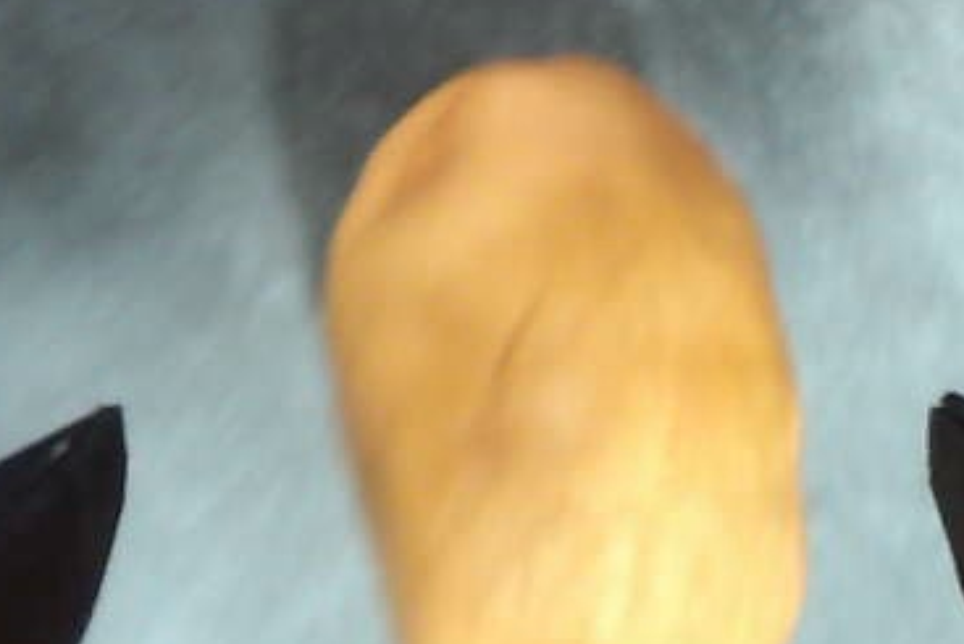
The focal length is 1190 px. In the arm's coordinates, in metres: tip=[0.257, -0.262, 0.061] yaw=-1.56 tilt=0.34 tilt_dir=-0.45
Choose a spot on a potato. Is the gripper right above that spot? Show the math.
Potato: at (566, 358)
Going straight down, the gripper lands at: (531, 439)
Gap right in the picture ≈ 0.002 m
Gap up in the picture ≈ 0.010 m
Picture right, in the arm's axes = (cos(yaw), sin(yaw)) = (cos(-1.56), sin(-1.56)) = (0.011, -1.000)
Picture up, in the arm's axes = (-sin(yaw), cos(yaw)) = (1.000, 0.011)
Move = gap right × picture right + gap up × picture up = 0.002 × (0.011, -1.000) + 0.010 × (1.000, 0.011) = (0.010, -0.002) m
Goal = tip + move = (0.257, -0.262) + (0.010, -0.002) = (0.267, -0.264) m
Length of the move = √(0.010² + (-0.002)²) = 0.010 m
Lined up (within 0.02 m)? 0.010 < 0.02, so yes
